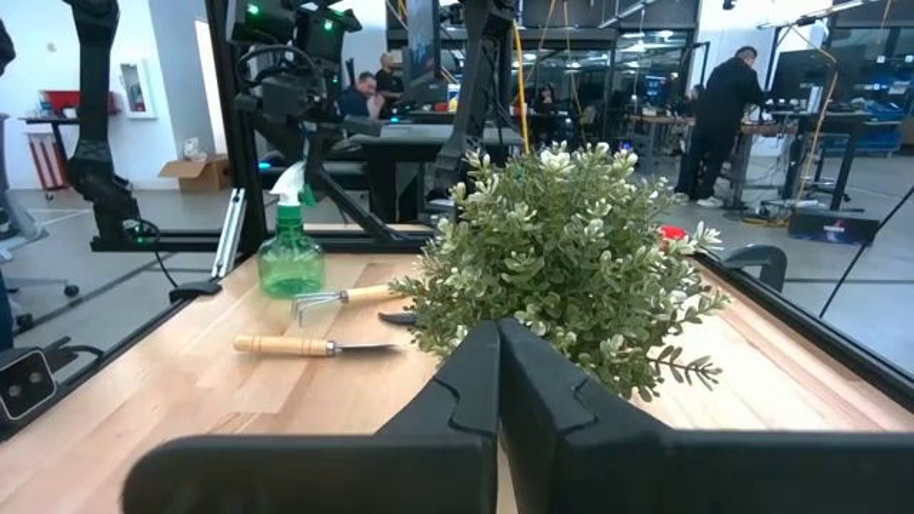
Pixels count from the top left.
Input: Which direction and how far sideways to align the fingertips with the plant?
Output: That's 4.2 centimeters to the right.
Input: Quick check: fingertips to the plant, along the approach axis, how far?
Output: 13.3 centimeters more.
